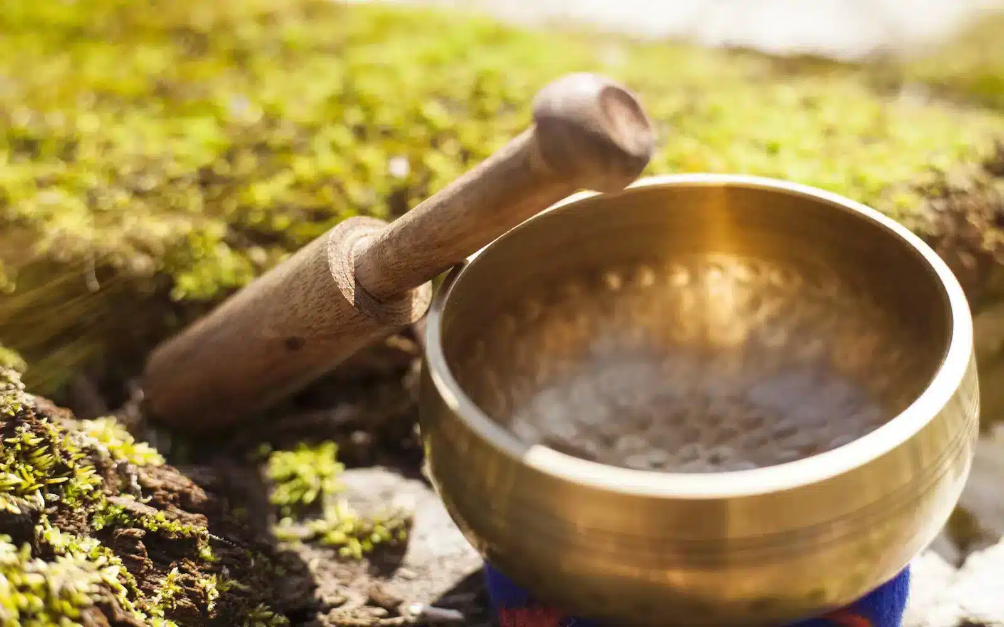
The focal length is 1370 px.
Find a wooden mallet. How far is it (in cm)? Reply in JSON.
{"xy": [388, 262], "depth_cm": 35.0}
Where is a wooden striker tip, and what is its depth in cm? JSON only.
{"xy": [592, 131], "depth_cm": 29.8}
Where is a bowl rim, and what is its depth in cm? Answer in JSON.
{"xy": [726, 479], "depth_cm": 29.0}
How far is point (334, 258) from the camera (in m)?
0.359
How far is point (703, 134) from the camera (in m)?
0.507
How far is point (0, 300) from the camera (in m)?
0.440
